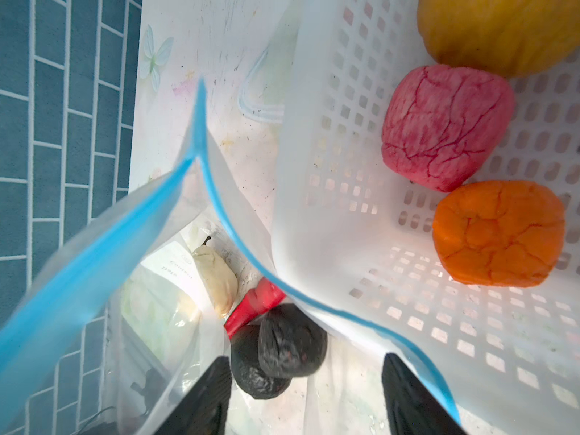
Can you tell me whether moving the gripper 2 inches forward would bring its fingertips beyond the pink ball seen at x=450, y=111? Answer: nope
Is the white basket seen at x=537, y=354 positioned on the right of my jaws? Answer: yep
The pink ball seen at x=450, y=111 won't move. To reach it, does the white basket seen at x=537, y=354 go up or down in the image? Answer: up
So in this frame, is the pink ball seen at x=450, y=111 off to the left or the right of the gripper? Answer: right
